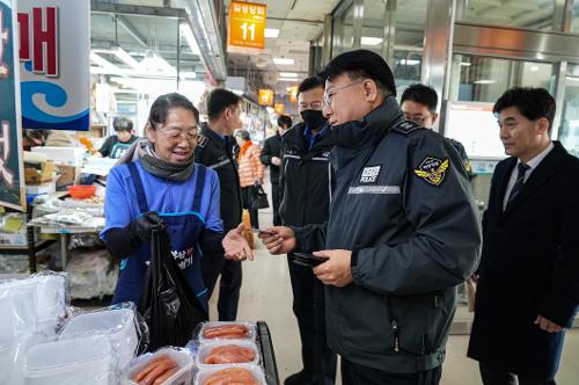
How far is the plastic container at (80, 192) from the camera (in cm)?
382.0
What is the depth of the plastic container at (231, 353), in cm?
114.5
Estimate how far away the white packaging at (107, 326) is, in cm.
98.5
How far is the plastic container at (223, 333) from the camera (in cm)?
125.5
